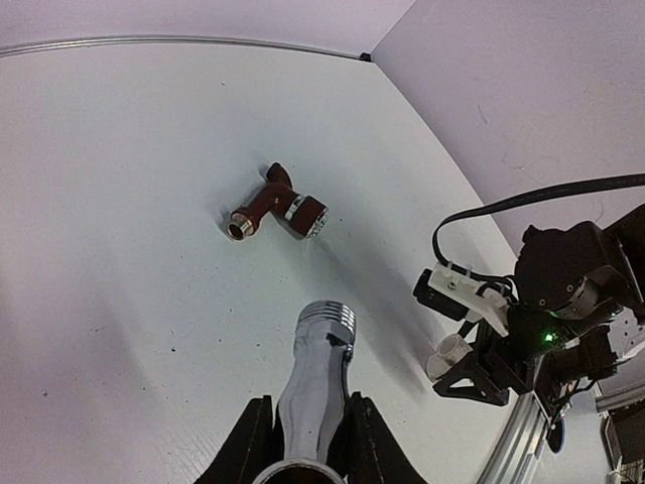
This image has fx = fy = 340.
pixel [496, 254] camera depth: 59.2 cm
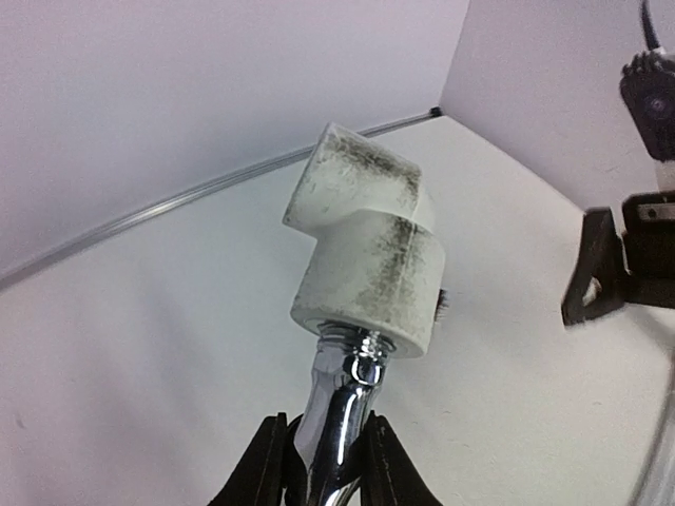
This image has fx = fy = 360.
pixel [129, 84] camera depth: 37.4 cm
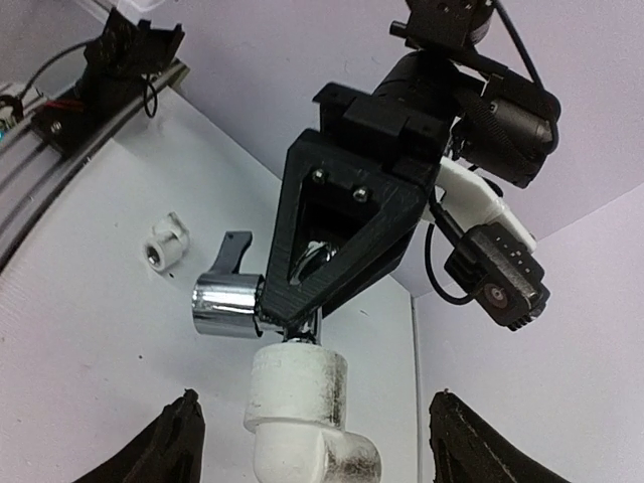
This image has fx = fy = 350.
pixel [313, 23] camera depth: 44.7 cm
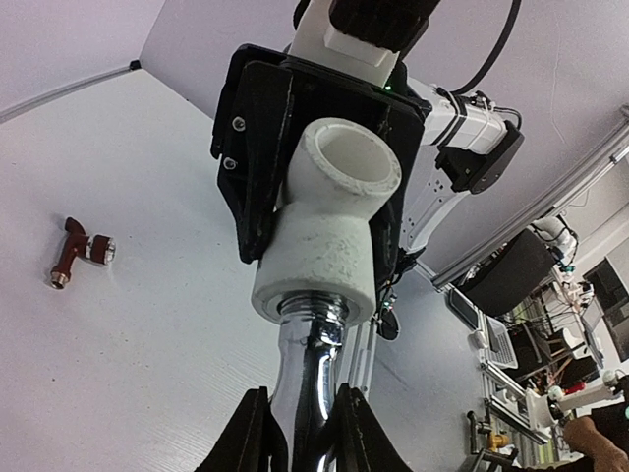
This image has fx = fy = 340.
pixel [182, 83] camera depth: 76.8 cm
